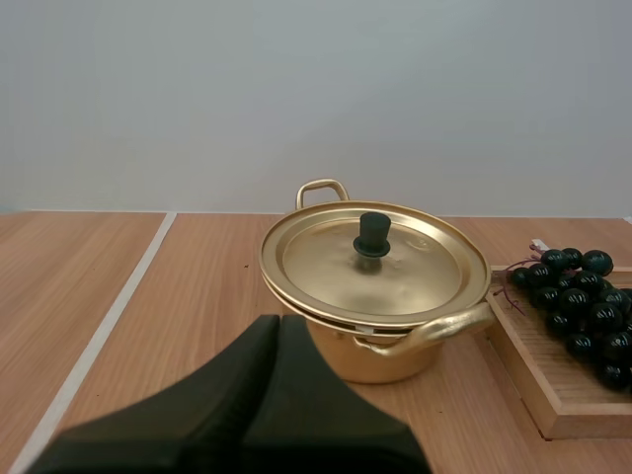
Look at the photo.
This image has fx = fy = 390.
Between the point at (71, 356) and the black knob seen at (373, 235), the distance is 244 millimetres.
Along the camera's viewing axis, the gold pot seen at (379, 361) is 252 millimetres out.
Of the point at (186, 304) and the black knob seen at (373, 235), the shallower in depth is the black knob seen at (373, 235).
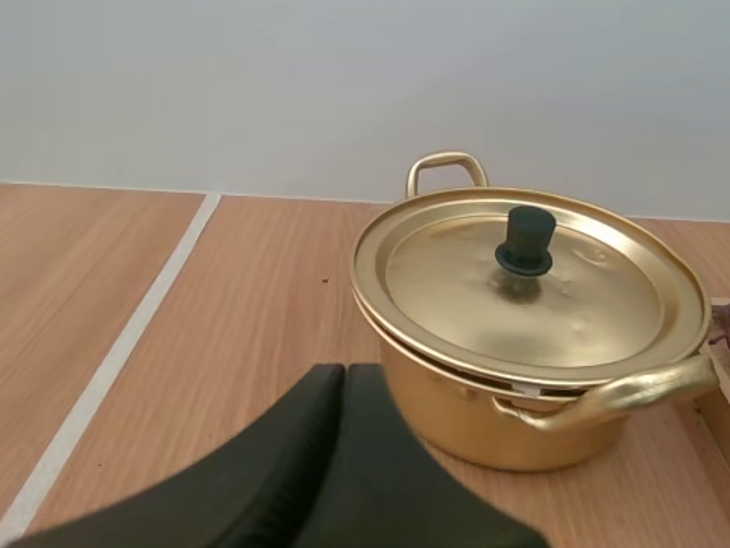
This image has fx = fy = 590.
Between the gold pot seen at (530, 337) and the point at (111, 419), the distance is 206 millimetres.
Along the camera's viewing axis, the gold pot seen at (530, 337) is 244 millimetres out.
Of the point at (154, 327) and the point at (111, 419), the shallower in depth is the point at (111, 419).
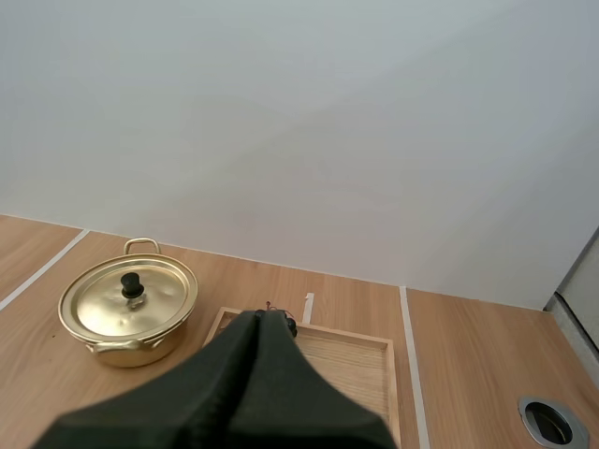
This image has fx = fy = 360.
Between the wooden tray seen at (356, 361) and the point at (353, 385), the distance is 39 millimetres.
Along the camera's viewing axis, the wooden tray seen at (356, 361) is 511 millimetres out.
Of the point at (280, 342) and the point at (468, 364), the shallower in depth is the point at (280, 342).
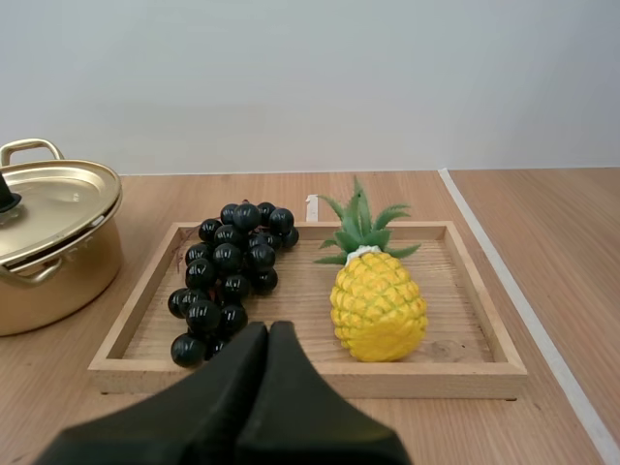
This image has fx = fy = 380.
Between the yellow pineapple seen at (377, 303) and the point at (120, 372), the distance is 161 millimetres.
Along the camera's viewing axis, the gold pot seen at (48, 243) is 245 millimetres out.
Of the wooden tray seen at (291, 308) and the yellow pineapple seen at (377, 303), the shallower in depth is the yellow pineapple.
